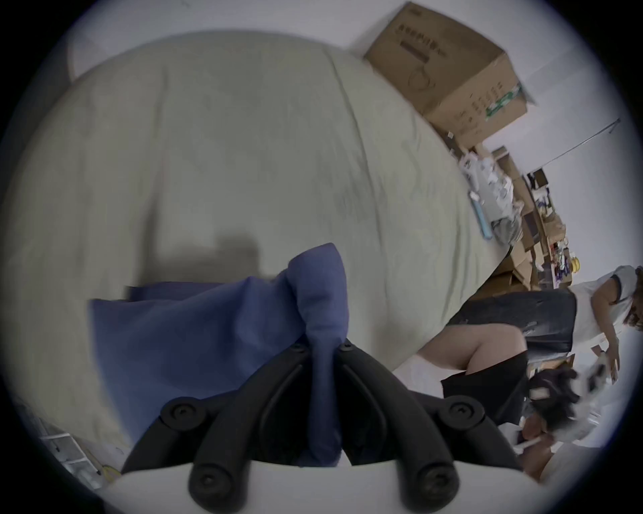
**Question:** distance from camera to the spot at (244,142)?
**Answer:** 19.6 cm

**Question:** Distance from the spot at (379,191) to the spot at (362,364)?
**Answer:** 24.7 cm

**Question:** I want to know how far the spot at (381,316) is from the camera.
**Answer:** 20.7 cm

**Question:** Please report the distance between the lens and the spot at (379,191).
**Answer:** 26.2 cm

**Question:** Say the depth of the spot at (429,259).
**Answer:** 27.3 cm

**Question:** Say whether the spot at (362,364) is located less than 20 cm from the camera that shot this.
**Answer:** yep

